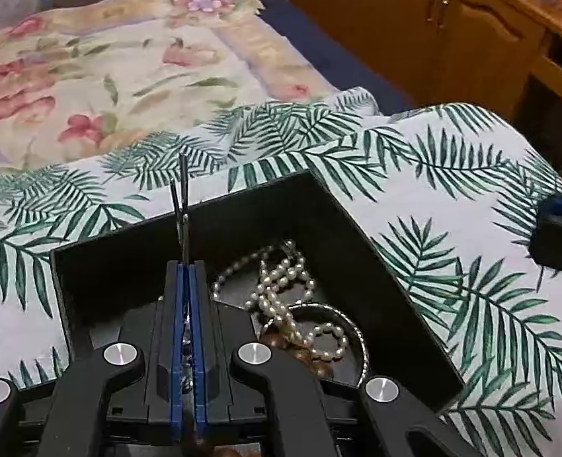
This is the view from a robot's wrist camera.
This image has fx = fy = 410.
Q: Between point (477, 120) and point (127, 212), which is further from where the shot was taken?
A: point (477, 120)
Q: Where along the depth axis is point (36, 36), counting from the camera, in inches? Leave out the unit.
A: 35.1
Q: Depth reading at point (110, 12), in inches? Leave out the unit.
A: 39.3
